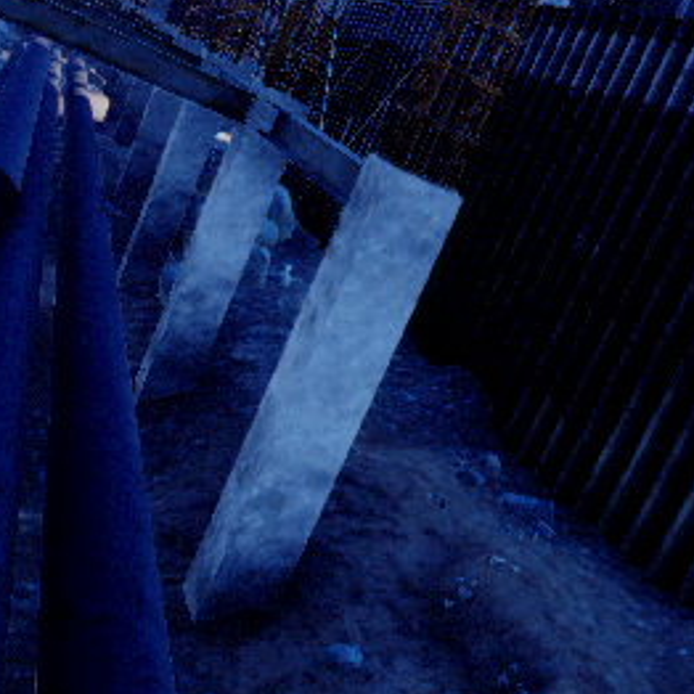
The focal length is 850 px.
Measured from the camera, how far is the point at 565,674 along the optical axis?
20.6 ft

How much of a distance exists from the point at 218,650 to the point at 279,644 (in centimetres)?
45

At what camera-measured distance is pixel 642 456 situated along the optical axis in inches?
359

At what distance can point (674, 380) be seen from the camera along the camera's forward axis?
8965mm

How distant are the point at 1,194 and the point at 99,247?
1.45 m

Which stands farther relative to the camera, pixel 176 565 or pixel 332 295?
pixel 176 565

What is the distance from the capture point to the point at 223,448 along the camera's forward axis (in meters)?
10.3

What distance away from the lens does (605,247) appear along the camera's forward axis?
1085cm

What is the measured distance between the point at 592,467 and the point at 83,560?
21.0ft

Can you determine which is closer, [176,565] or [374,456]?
[176,565]

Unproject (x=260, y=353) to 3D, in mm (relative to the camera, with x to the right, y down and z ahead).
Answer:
(-1141, 97, 13134)

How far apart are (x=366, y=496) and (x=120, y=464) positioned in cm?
311

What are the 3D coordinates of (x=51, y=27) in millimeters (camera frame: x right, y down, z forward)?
(-3091, -3505, 10127)

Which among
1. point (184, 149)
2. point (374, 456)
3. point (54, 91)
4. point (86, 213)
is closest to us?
point (374, 456)

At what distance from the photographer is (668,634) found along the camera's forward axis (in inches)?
282

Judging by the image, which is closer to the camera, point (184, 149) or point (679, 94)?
point (679, 94)

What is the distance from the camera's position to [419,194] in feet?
20.5

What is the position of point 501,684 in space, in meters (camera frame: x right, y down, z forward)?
(1.23, 2.60, 6.41)

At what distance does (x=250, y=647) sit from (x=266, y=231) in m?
13.3

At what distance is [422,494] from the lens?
920cm

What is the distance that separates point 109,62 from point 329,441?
5.89m

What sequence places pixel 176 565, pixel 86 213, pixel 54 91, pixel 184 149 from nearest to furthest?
pixel 176 565 → pixel 86 213 → pixel 184 149 → pixel 54 91

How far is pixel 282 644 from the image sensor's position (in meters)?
6.81
